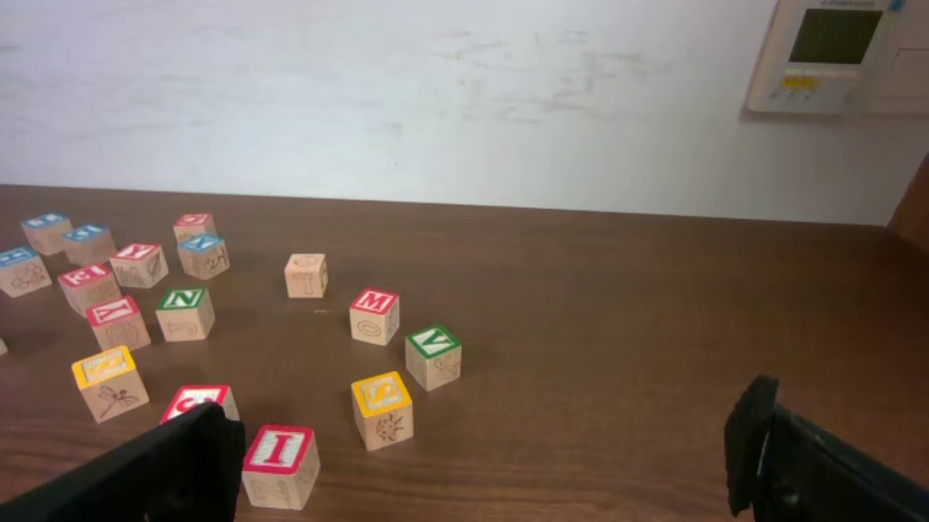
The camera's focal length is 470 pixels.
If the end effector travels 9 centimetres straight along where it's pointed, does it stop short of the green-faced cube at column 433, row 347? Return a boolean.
True
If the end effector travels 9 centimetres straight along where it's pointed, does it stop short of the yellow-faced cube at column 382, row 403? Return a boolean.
True
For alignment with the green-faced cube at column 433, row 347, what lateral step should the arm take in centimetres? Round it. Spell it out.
Left: two centimetres
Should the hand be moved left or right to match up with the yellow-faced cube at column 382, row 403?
Left
